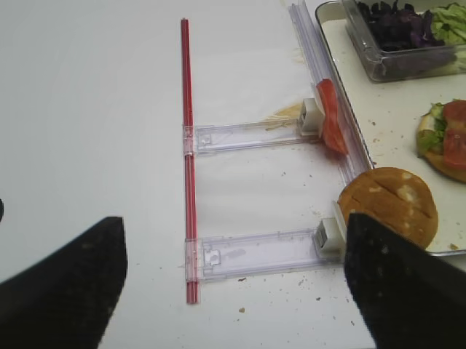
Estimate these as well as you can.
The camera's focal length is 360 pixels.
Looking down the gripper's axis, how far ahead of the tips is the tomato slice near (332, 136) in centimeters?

Approx. 24 centimeters.

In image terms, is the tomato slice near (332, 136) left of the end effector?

No.

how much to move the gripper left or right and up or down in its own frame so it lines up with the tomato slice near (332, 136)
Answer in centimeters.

Right: 10 centimeters, then down: 4 centimeters.

